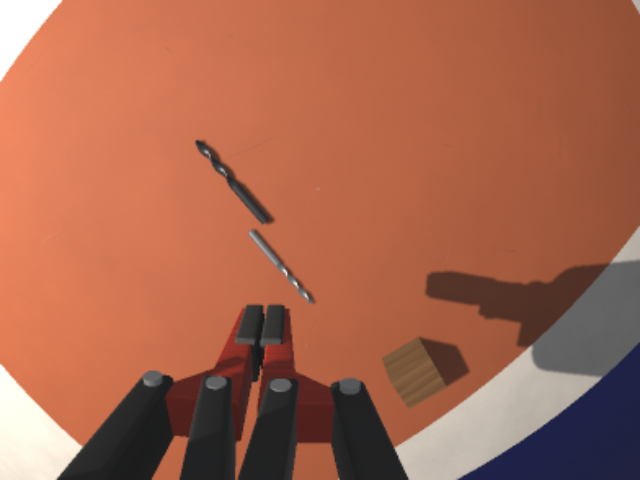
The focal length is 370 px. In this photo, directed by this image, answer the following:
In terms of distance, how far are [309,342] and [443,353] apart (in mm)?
96

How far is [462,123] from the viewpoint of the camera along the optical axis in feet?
0.68

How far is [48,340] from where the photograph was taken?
0.23 metres

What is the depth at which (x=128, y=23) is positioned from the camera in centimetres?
18.1

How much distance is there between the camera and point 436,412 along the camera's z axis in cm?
26.1

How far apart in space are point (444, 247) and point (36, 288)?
29.4 centimetres

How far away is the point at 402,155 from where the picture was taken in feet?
0.69

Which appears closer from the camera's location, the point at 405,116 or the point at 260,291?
the point at 405,116

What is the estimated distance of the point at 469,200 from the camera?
0.721ft

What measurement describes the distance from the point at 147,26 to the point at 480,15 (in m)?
0.21

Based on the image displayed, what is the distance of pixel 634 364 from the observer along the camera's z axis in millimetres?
1406

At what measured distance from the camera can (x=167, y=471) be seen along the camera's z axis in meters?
0.27

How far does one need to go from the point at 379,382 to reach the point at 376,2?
25.0 cm

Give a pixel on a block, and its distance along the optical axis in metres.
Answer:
(413, 373), 0.216 metres

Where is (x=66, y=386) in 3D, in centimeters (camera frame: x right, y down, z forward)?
(-21.0, 12.8, 24.4)

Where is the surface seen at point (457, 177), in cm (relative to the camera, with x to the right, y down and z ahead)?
(8.5, -3.8, 21.6)
